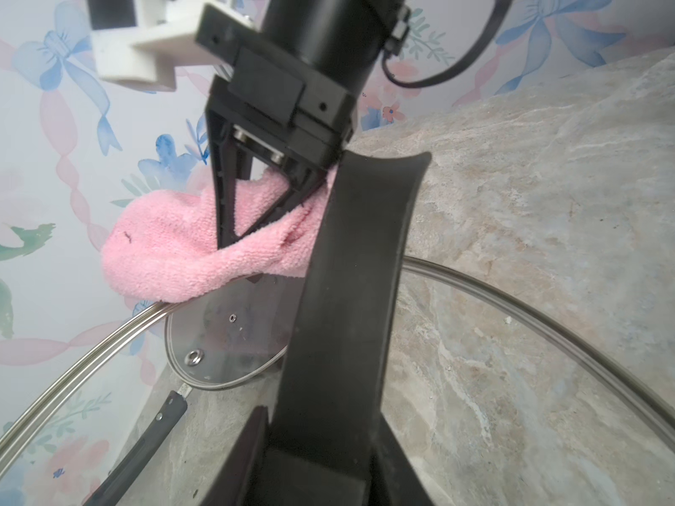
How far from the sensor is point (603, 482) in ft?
0.73

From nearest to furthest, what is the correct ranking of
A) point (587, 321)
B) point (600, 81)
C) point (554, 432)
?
1. point (554, 432)
2. point (587, 321)
3. point (600, 81)

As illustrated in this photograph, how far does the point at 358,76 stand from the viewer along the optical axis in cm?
13.0

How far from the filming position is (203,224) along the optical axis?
167mm

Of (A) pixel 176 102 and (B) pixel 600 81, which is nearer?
(B) pixel 600 81

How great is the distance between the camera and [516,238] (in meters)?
0.35

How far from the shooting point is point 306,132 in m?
0.12

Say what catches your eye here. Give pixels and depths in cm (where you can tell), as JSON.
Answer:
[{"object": "smaller glass lid", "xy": [223, 350]}, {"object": "black handle", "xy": [136, 451], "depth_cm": 29.5}, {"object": "pink cloth", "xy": [171, 250], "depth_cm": 16.7}]

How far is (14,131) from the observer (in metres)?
0.36

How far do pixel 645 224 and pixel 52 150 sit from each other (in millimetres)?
749

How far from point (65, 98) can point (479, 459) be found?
69.3 cm

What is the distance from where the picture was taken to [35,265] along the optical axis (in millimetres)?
377

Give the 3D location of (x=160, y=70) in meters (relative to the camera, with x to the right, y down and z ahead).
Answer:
(-0.096, -0.092, 0.147)

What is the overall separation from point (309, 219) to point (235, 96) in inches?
2.53

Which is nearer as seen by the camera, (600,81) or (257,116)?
(257,116)

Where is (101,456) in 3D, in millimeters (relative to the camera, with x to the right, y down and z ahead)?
(-392, 316, 432)

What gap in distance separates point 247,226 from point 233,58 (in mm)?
83

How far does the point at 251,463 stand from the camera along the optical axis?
66 mm
